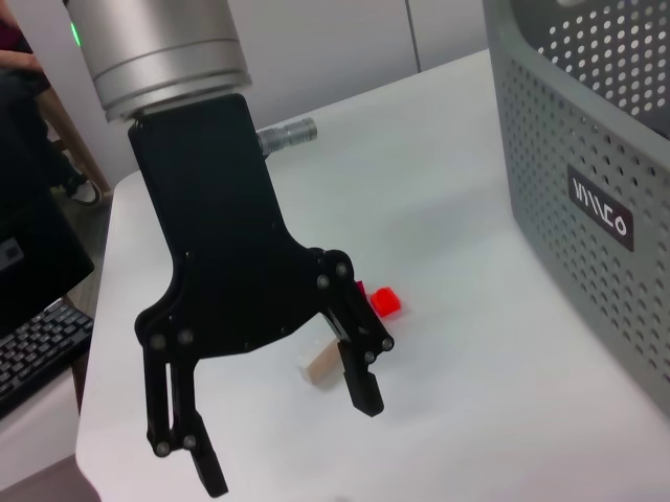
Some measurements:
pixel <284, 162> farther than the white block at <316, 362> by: 0.244 m
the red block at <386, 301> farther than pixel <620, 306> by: 0.116 m
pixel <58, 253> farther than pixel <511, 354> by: 0.384 m
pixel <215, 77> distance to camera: 0.226 m
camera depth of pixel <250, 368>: 0.424 m
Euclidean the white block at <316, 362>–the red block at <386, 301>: 0.066 m
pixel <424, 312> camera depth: 0.420 m
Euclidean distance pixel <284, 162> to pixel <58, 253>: 0.317 m
